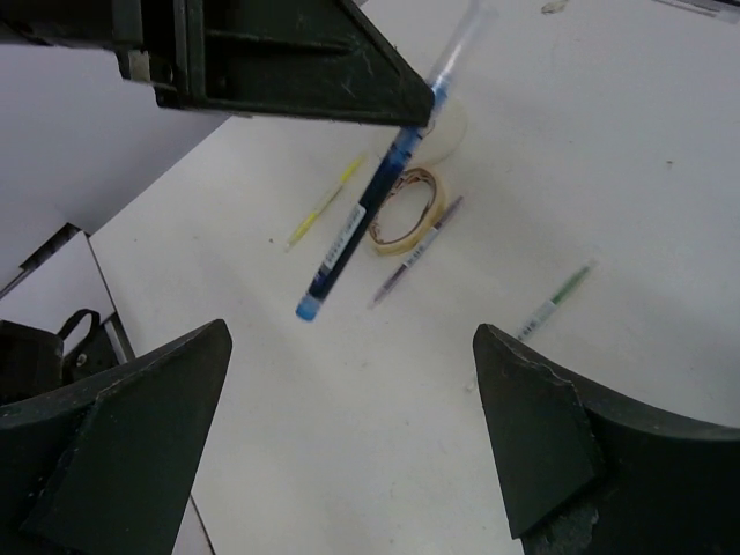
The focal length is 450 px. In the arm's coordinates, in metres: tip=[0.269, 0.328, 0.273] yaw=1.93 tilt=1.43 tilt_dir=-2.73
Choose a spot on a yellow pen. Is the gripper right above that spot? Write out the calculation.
Yellow pen: at (302, 230)
Spot straight below the gripper: (473, 460)
Offset right in the picture ≈ -0.163 m
Offset up in the picture ≈ 0.252 m
Picture right, in the arm's axes = (cos(yaw), sin(yaw)) = (cos(1.93), sin(1.93)) = (-0.352, 0.936)
Picture up, in the arm's axes = (-sin(yaw), cos(yaw)) = (-0.936, -0.352)
Move = offset right · picture right + offset up · picture up = -0.163 · (-0.352, 0.936) + 0.252 · (-0.936, -0.352) = (-0.178, -0.241) m
Goal = tip + move = (0.269, 0.328) + (-0.178, -0.241) = (0.091, 0.087) m
Length of the move = √((-0.178)² + (-0.241)²) = 0.300 m
Lined up (within 0.02 m)? 0.300 ≥ 0.02, so no
